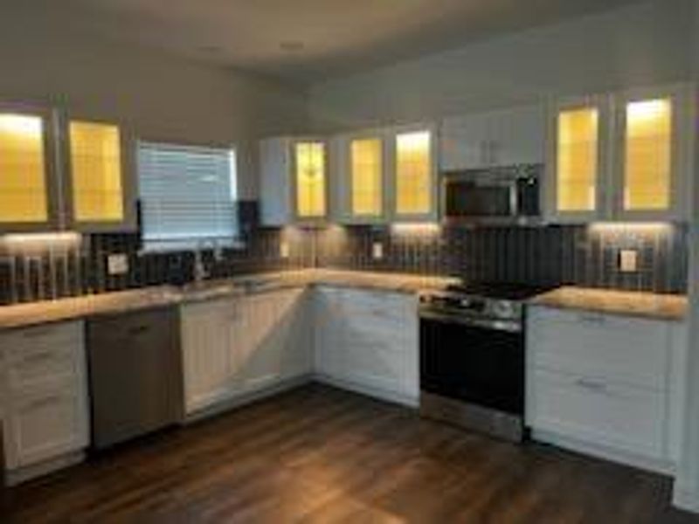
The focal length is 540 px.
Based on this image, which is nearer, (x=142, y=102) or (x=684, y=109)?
(x=684, y=109)

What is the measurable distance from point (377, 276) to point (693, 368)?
260 cm

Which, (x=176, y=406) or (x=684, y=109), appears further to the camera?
(x=176, y=406)

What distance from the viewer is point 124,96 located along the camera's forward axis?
13.1 feet

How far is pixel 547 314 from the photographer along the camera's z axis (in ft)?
10.9

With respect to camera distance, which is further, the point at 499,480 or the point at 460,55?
the point at 460,55

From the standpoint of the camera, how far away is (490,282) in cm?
414

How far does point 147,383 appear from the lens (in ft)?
11.5

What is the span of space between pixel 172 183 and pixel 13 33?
1.45 m

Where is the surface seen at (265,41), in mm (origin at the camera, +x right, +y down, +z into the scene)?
(-619, -1619, 3947)

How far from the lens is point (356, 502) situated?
2.81 m

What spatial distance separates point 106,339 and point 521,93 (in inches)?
131

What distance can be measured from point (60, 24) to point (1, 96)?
645 mm

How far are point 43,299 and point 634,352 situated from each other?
3.69 meters

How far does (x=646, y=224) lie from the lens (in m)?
3.43

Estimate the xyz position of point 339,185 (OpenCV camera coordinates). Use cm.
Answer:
(-9, -68, 475)

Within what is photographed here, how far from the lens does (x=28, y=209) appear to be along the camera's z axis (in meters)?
3.26

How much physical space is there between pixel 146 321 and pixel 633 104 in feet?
10.8

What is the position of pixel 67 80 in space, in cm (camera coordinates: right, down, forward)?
(-192, -123, 366)

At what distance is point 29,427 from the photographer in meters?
3.03

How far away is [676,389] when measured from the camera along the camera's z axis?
9.55ft
